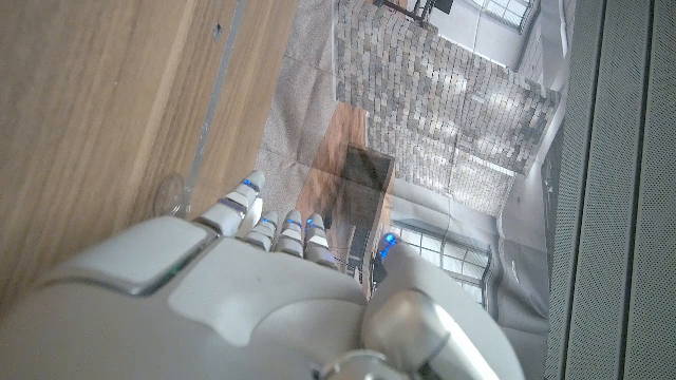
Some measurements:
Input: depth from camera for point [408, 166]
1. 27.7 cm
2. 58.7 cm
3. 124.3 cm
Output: 2
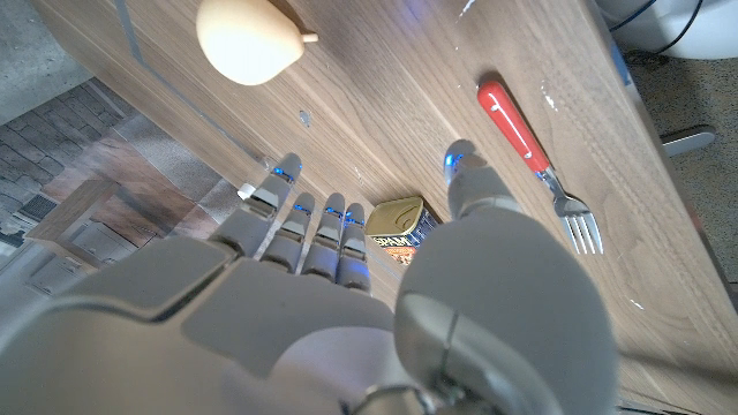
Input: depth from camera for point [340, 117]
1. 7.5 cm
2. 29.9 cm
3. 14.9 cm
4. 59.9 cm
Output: 2
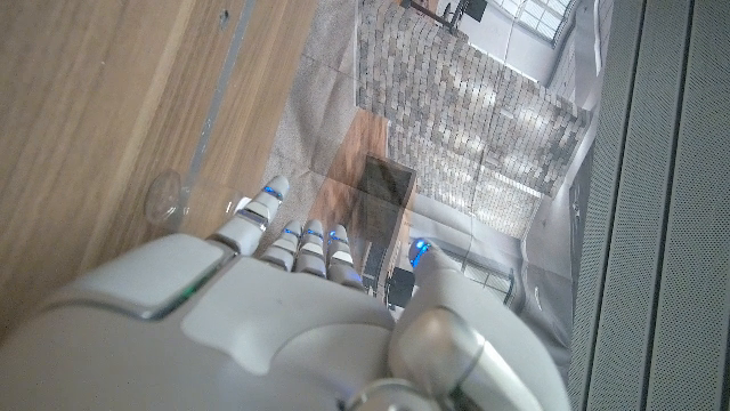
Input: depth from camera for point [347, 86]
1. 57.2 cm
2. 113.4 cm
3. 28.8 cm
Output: 1
